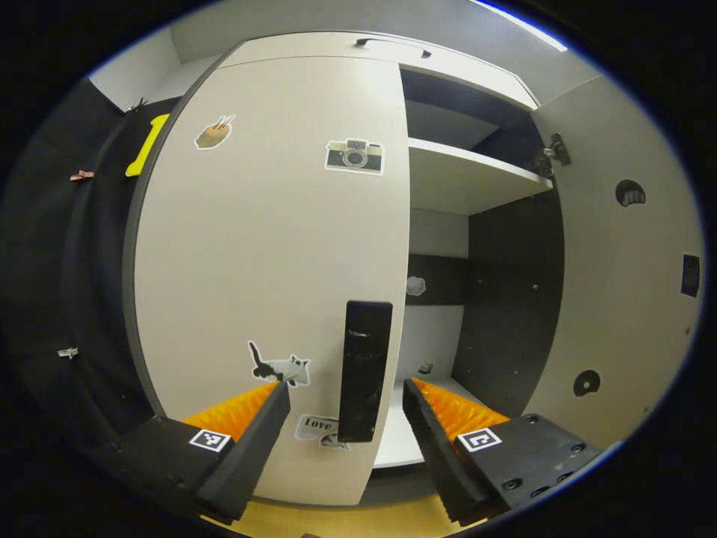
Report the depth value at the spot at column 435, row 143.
23.4 cm

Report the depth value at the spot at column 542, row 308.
26.3 cm

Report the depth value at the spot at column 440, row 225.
48.8 cm

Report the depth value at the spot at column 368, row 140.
19.0 cm

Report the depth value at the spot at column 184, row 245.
16.3 cm

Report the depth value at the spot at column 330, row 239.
18.3 cm

